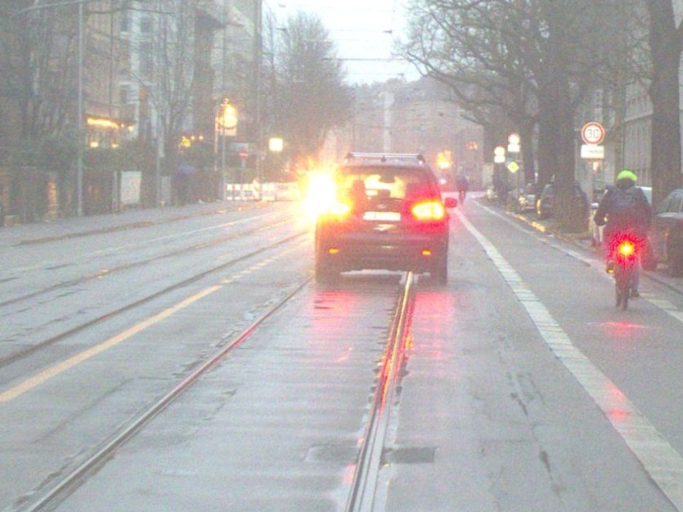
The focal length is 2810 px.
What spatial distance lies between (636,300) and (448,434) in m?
18.6

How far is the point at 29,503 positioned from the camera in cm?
1307

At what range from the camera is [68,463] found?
14786 millimetres

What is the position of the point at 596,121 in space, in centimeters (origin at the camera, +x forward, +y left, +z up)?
(7504, -682, 356)

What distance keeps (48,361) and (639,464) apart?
7761mm

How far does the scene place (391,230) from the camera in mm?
37947

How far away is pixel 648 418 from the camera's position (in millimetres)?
18729

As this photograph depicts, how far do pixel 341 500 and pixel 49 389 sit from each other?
6683mm

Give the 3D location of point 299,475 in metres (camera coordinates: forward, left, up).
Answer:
(14.66, 0.22, -1.13)

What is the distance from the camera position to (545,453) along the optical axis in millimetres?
15616

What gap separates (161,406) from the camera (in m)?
18.1

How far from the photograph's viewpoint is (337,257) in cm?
3791

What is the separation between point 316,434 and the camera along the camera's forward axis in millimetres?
16393

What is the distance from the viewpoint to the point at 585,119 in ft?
246

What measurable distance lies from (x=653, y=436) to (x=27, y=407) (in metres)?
4.01

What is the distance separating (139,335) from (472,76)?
49778 millimetres

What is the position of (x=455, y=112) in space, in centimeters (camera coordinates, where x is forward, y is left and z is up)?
(7544, -306, 384)
